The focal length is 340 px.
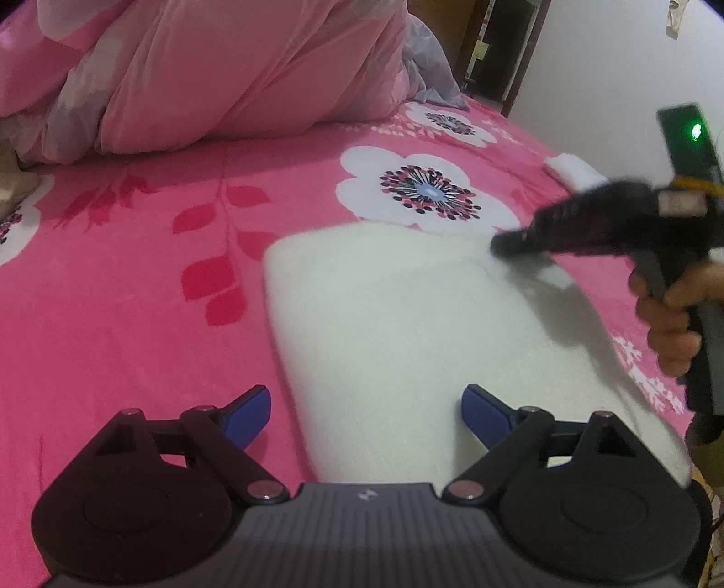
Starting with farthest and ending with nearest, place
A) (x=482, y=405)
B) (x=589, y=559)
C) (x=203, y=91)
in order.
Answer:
(x=203, y=91)
(x=482, y=405)
(x=589, y=559)

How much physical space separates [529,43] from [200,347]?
7.175 ft

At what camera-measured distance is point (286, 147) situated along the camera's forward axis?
44.6 cm

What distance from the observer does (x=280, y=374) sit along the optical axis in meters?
0.212

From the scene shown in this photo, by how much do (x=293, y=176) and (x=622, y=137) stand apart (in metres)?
1.518

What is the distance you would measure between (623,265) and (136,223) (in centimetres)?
66.8

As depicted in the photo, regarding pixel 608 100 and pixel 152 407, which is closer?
pixel 152 407

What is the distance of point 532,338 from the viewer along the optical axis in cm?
19.7

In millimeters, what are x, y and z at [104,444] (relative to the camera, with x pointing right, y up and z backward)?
(-70, -40, -68)

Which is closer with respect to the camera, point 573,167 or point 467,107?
point 573,167

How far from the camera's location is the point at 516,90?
1597mm

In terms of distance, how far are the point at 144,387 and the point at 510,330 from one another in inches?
9.21

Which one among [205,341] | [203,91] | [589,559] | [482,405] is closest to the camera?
[589,559]

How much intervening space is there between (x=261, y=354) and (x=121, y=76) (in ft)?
1.130

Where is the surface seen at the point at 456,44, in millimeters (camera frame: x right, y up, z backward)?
(564, 1524, -1641)

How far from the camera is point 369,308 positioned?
203 millimetres

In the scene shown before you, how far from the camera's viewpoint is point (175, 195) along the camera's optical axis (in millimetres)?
333

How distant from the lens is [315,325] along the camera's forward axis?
19.6cm

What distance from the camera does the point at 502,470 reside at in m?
0.065

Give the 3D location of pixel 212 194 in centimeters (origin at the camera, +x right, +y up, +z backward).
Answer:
(-16.3, 11.1, -34.4)

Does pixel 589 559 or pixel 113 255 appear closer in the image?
pixel 589 559

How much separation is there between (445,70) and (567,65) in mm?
1104

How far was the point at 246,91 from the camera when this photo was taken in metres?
0.346
